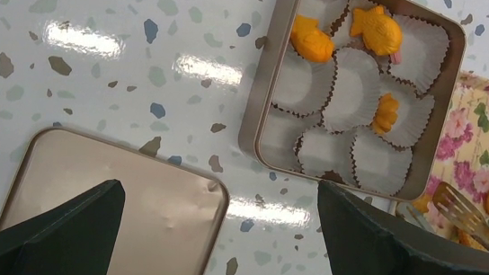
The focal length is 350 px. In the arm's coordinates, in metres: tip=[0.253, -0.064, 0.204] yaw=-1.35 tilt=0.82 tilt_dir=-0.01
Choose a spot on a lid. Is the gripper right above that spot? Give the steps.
Lid: at (156, 226)
Spot straight below the gripper: (180, 145)
Gap right in the picture ≈ -0.023 m
Gap up in the picture ≈ -0.076 m
Picture right, in the arm's axes = (cos(yaw), sin(yaw)) = (cos(-1.35), sin(-1.35)) = (0.219, -0.976)
Picture up, in the arm's axes = (-sin(yaw), cos(yaw)) = (0.976, 0.219)
Move = gap right * picture right + gap up * picture up = -0.023 * (0.219, -0.976) + (-0.076) * (0.976, 0.219) = (-0.079, 0.006) m
New position = tip + move = (0.253, -0.064) + (-0.079, 0.006) = (0.174, -0.058) m
Length of the move = sqrt((-0.079)^2 + 0.006^2) = 0.079 m
Lined up (within 0.02 m)? 0.079 >= 0.02, so no
